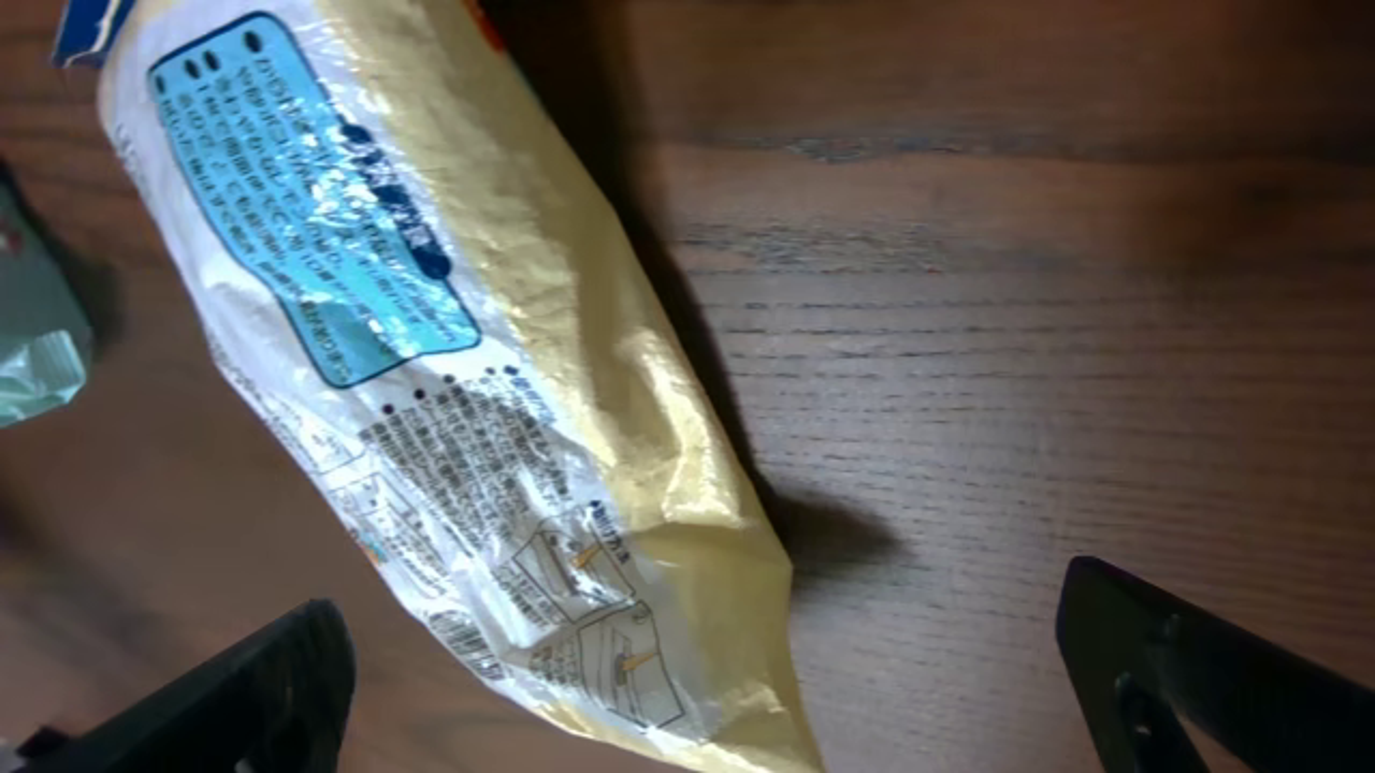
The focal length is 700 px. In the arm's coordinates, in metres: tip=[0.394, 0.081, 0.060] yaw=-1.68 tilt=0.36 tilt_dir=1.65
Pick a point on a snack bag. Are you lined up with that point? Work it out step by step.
Snack bag: pixel (441, 336)
Spot straight below the gripper: (794, 398)
Error right in the image ≈ -0.058 m
Error up in the image ≈ 0.024 m
Image right, in the arm's axes = (cos(yaw), sin(yaw)) = (cos(-1.68), sin(-1.68)) = (-0.109, -0.994)
Image up, in the arm's axes = (-sin(yaw), cos(yaw)) = (0.994, -0.109)
Move = error right × image right + error up × image up = -0.058 × (-0.109, -0.994) + 0.024 × (0.994, -0.109) = (0.030, 0.055) m
Goal = tip + move = (0.394, 0.081) + (0.030, 0.055) = (0.424, 0.136) m
Distance to move = √(0.030² + 0.055²) = 0.063 m
Lined up (within 0.02 m)? 0.063 ≥ 0.02, so no
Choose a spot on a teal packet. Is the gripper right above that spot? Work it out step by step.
Teal packet: pixel (46, 331)
Spot straight below the gripper: (794, 398)
Error right in the image ≈ -0.234 m
Error up in the image ≈ -0.015 m (measured parallel to the ground, though from here the point appears above the landing spot)
Image right, in the arm's axes = (cos(yaw), sin(yaw)) = (cos(-1.68), sin(-1.68)) = (-0.109, -0.994)
Image up, in the arm's axes = (-sin(yaw), cos(yaw)) = (0.994, -0.109)
Move = error right × image right + error up × image up = -0.234 × (-0.109, -0.994) + (-0.015) × (0.994, -0.109) = (0.011, 0.234) m
Goal = tip + move = (0.394, 0.081) + (0.011, 0.234) = (0.405, 0.315) m
Distance to move = √(0.011² + 0.234²) = 0.234 m
Lined up (within 0.02 m)? 0.234 ≥ 0.02, so no
